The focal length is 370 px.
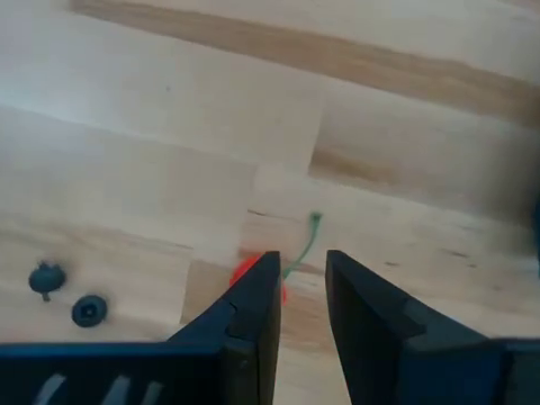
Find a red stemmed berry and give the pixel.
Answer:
(243,268)

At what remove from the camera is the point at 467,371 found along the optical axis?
0.133 ft

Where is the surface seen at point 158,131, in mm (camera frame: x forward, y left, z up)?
(160, 49, 31)

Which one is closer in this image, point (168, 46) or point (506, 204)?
point (168, 46)

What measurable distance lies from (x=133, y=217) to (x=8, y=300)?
8.0cm

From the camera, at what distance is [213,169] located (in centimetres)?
16.5

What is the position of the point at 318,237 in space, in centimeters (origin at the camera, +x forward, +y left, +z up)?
(17.4, -2.3, -1.7)

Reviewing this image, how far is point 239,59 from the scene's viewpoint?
0.501ft

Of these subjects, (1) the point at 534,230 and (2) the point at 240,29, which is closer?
(2) the point at 240,29

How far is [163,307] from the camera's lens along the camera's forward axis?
18.3 centimetres

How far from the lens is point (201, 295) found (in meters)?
0.181

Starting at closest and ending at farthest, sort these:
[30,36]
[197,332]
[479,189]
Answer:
1. [197,332]
2. [30,36]
3. [479,189]

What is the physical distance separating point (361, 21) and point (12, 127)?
156 millimetres

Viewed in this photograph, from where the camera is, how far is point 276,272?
0.291 ft

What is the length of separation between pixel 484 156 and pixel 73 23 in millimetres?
187

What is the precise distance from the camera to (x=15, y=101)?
156mm

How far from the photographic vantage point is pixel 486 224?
17.4 centimetres

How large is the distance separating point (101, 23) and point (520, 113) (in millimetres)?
183
